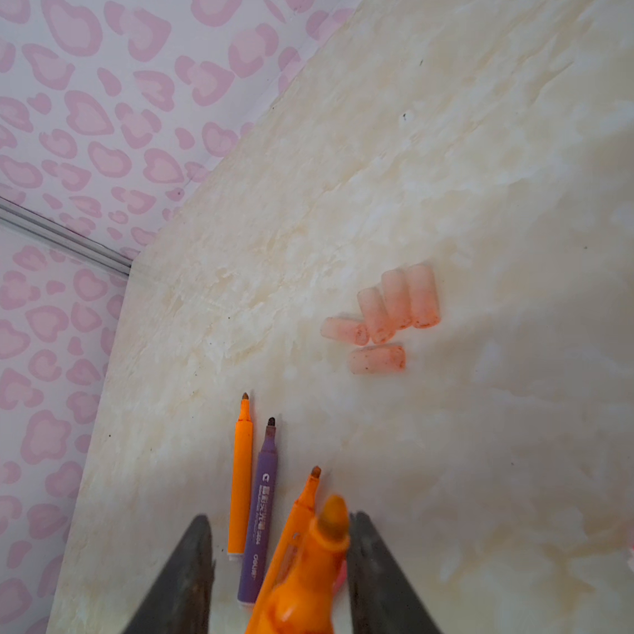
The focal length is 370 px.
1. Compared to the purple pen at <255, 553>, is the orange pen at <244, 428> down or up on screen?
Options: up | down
up
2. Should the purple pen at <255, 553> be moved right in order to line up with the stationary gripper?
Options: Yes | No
Yes
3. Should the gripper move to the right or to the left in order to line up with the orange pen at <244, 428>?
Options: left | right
left
